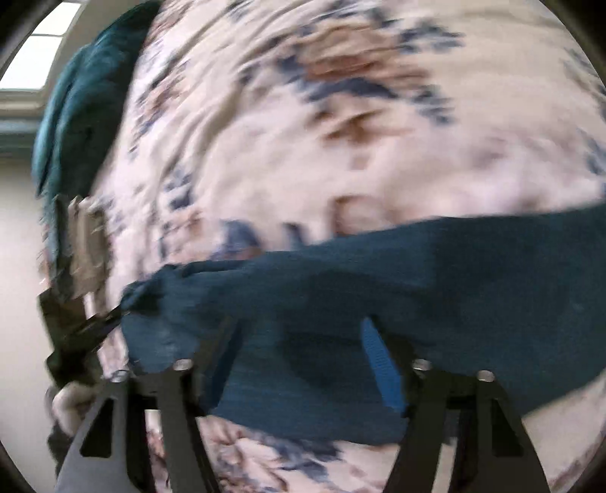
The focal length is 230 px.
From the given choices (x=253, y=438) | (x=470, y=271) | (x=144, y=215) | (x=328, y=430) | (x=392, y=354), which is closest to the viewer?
(x=392, y=354)

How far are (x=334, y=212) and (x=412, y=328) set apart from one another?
3.56 inches

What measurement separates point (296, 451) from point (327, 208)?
0.760 ft

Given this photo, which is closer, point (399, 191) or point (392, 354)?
point (392, 354)

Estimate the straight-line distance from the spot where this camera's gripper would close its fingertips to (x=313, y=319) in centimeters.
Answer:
1.1

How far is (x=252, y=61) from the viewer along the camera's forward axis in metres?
0.180

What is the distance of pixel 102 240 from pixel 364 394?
0.576 meters

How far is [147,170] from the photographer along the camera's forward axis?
0.272 m

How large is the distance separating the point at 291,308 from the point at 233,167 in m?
0.137

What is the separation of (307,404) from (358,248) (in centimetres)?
11.4

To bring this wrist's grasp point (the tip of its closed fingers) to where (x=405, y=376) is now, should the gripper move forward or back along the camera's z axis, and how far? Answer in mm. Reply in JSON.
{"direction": "back", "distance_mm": 64}

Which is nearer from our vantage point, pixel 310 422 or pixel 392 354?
pixel 392 354

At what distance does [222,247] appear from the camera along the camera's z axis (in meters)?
0.205

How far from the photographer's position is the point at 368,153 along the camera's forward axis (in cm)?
14.2

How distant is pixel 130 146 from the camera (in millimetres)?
313

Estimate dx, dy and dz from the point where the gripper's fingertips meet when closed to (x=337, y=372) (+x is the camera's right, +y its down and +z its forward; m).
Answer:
(0.021, 0.038, 0.009)

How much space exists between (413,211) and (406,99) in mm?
83

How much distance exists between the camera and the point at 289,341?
14.5 centimetres

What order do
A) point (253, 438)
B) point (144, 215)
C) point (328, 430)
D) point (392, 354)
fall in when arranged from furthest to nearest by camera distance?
point (144, 215) → point (253, 438) → point (328, 430) → point (392, 354)

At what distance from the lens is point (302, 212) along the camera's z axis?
168 millimetres

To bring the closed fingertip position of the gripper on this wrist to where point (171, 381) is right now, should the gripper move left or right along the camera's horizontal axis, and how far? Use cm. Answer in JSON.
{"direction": "left", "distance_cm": 4.7}

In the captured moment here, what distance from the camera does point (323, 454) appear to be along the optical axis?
16.3 cm

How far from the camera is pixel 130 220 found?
0.300 metres

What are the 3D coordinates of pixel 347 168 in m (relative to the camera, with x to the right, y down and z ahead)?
(0.030, -0.060, 0.150)

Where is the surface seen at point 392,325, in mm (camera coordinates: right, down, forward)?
(51, 39, 123)

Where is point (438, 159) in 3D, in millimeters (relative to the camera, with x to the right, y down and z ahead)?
(86, -62, 122)

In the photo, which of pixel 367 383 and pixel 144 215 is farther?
pixel 144 215
